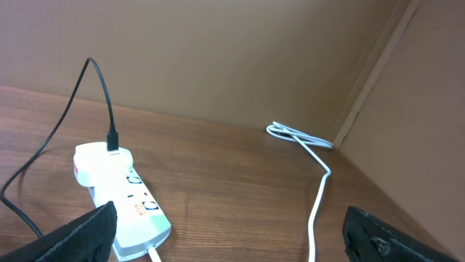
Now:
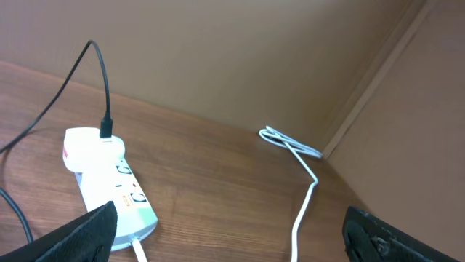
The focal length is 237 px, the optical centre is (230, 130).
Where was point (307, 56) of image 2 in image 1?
[306, 47]
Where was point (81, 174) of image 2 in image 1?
[93, 188]
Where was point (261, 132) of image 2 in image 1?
[268, 128]
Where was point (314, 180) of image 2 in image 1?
[326, 171]
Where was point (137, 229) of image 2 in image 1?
[152, 237]
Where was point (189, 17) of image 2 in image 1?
[183, 22]
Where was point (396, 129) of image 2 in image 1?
[406, 111]
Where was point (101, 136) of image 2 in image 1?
[108, 149]
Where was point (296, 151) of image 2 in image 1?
[306, 143]
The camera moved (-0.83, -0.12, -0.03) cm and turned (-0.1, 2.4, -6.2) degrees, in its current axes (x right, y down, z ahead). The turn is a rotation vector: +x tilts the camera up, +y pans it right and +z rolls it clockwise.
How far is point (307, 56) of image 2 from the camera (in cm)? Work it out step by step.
Match in image 1: (306, 47)
Lens distortion: small
Corrected for the turn = (306, 47) rotated by (0.1, -2.4, 6.2) degrees = (304, 56)
Disparity in x = 304 − 307 = -3 px, too small to triangulate
Estimated depth ≈ 64.0 cm
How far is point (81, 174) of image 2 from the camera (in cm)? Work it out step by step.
Match in image 1: (93, 188)
Lens distortion: small
Corrected for the turn = (93, 188) rotated by (0.1, -2.4, 6.2) degrees = (74, 173)
Disparity in x = 74 − 81 = -7 px, too small to triangulate
Estimated depth ≈ 29.8 cm
